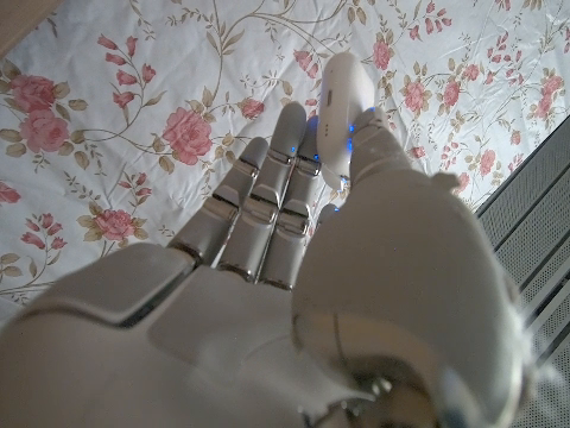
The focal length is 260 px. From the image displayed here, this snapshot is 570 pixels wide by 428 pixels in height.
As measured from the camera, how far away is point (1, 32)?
32.9cm

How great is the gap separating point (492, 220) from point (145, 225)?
163.2cm

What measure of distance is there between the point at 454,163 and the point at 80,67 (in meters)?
0.782

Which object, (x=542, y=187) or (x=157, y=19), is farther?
(x=542, y=187)

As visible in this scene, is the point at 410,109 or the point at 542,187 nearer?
the point at 410,109

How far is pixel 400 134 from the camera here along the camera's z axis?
0.589m

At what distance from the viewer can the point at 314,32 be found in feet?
1.582

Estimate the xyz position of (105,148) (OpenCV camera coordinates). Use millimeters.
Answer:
(-288, -97, 446)

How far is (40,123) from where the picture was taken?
0.416 metres

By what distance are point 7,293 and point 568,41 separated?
1.290 m

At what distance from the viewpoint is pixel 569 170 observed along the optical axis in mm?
1261

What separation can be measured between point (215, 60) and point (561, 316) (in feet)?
4.792

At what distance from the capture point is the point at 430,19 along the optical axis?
20.96 inches

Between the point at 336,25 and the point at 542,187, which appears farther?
the point at 542,187

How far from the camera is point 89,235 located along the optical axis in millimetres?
479

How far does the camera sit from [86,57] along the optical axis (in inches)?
16.03

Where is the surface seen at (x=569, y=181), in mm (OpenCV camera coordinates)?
(1413, -149, 1233)
